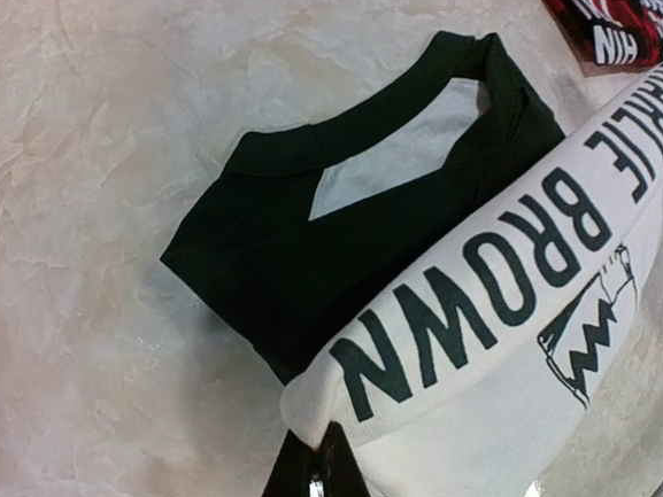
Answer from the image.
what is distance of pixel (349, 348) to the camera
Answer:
9.6 centimeters
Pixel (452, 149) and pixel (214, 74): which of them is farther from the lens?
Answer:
Pixel (452, 149)
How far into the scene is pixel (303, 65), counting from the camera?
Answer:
21.4 centimeters
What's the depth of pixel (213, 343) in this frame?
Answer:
18.3 centimeters
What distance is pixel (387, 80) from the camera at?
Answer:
22.7 centimeters
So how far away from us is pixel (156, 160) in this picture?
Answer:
18.6 centimeters
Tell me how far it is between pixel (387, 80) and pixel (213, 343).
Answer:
18.3 centimeters
